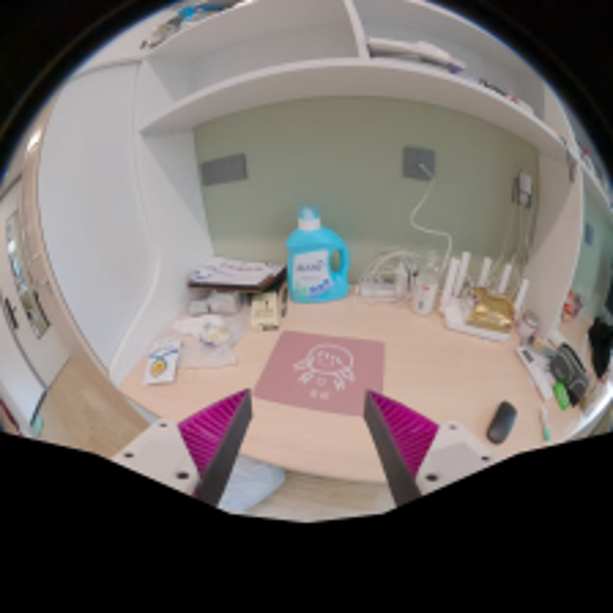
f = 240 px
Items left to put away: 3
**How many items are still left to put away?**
There are 3 items left to put away.

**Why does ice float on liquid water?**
Ice floats because it is less dense than liquid water.

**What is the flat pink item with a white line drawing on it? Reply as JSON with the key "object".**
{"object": "mat"}

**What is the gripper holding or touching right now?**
The gripper is open and isn't holding anything.

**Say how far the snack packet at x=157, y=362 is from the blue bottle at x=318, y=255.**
20.3 inches

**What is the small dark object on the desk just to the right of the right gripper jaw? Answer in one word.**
Mouse

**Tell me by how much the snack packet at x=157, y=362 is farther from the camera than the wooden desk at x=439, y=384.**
2.8 inches

